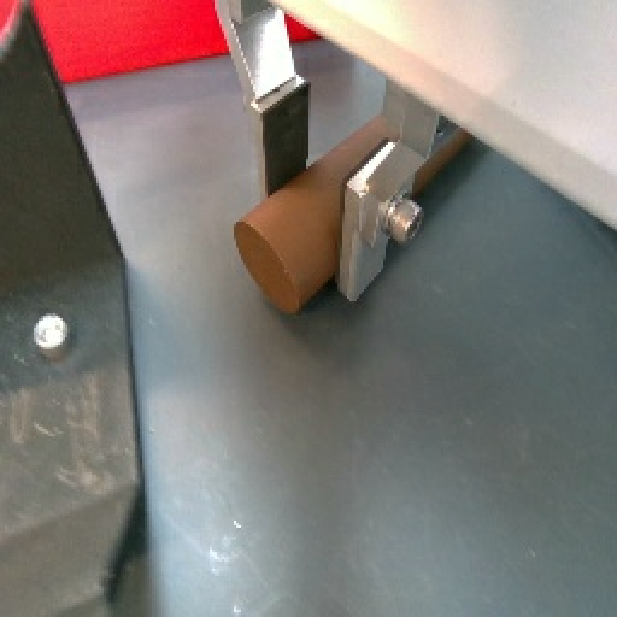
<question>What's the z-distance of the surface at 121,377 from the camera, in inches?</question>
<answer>4.8</answer>
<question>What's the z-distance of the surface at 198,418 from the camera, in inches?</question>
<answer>4.9</answer>
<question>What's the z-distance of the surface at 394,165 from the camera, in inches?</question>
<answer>4.6</answer>
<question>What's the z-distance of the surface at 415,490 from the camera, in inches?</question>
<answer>4.6</answer>
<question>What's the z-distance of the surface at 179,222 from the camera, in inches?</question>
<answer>6.5</answer>
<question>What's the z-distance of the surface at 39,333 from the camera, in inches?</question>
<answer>4.8</answer>
